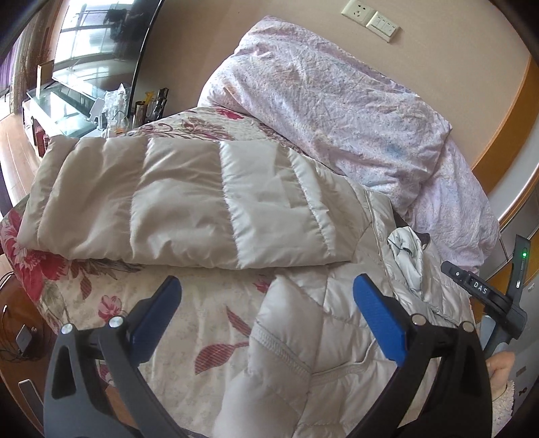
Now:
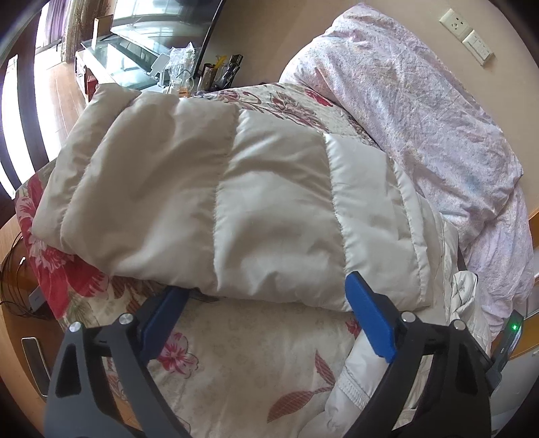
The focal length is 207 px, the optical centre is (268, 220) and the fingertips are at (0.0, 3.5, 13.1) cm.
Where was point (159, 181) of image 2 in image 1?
[95, 196]
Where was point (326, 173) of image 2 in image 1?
[216, 170]
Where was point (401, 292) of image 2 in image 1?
[296, 248]
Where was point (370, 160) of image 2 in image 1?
[259, 152]
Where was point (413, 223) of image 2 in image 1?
[309, 193]
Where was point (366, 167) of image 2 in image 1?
[254, 158]
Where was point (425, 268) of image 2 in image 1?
[328, 227]
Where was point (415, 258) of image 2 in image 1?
[312, 219]
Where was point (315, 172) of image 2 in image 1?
[205, 171]
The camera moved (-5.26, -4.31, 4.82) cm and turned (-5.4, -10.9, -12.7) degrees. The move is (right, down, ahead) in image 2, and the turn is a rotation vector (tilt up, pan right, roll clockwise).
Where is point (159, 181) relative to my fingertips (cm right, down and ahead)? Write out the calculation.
Same point in image 1: (95, 196)
Lens distortion: too large to triangulate
Depth: about 11.4 cm
Right of the camera: about -6.8 cm
Down from the camera: about -2.4 cm
Offset = (right, down, depth) - fingertips = (-6.8, -2.4, 11.4) - (0.0, 3.5, 13.1) = (-6.8, -5.9, -1.7) cm
Would the fingertips close on that exact spot? no
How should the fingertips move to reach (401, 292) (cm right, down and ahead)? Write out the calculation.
Same point in image 1: (296, 248)
Lens distortion: too large to triangulate
Depth: about 14.1 cm
Right of the camera: about 11.2 cm
Down from the camera: about 6.1 cm
Offset = (right, down, depth) - fingertips = (11.2, 6.1, 14.1) - (0.0, 3.5, 13.1) = (11.2, 2.6, 1.0) cm
Would the fingertips close on that exact spot? no
